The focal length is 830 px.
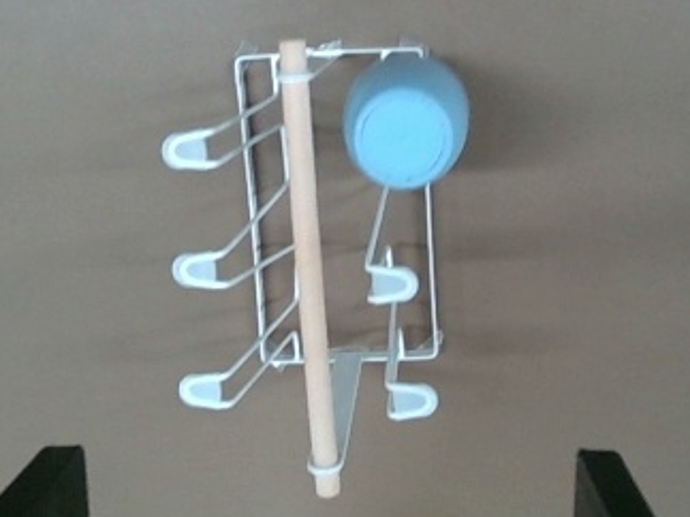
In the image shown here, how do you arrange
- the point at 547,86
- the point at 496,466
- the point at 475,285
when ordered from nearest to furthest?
the point at 547,86 < the point at 475,285 < the point at 496,466

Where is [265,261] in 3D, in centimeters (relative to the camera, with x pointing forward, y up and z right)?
(62.1, -0.1, -5.8)

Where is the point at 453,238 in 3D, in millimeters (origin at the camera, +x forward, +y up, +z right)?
(602, 15, 80)

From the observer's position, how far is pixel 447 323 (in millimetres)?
622

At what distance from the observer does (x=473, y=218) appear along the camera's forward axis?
1.956 ft

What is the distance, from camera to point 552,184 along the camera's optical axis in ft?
1.912

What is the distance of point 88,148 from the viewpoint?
0.608 m

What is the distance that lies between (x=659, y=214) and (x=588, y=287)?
7.3 cm

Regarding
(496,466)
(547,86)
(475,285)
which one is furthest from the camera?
(496,466)

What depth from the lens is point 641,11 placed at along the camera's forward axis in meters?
0.542

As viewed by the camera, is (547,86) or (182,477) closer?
(547,86)

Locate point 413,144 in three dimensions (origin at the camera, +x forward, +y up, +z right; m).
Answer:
(0.422, 0.059, 0.035)

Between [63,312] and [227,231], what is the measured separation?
0.146 metres

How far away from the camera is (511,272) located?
60.5cm

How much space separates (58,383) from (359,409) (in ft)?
0.775

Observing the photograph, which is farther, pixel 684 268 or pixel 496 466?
pixel 496 466

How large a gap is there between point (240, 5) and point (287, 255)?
18.3 centimetres

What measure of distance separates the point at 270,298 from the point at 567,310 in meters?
0.221

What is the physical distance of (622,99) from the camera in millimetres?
560

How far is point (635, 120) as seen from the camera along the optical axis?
0.564 m

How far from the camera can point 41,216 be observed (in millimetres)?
627

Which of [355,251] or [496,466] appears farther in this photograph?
[496,466]

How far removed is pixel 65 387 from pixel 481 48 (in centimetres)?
41.2
